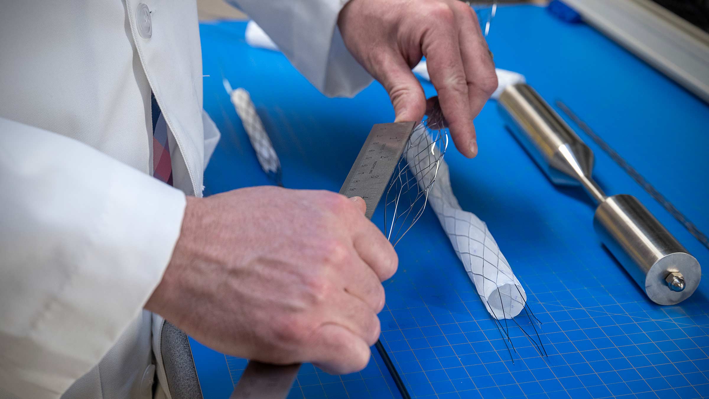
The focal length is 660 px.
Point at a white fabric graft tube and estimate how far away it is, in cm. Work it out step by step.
Position in the image: (468, 236)
Endpoints: (411, 136), (515, 315)
Size in pixels = √((515 − 411)² + (315 − 136)²) = 207 px
Real size ≈ 14.0 cm
Depth = focal length × real size ÷ size in pixels = 660 × 14.0 ÷ 207 = 44.6 cm
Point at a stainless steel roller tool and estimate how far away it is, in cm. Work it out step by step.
Position in the image: (610, 212)
Endpoints: (506, 90), (687, 297)
Size in pixels = √((687 − 506)² + (297 − 90)²) = 275 px
Real size ≈ 19.5 cm
Depth = focal length × real size ÷ size in pixels = 660 × 19.5 ÷ 275 = 46.8 cm
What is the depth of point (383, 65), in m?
0.500
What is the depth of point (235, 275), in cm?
30.6
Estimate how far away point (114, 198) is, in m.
0.299
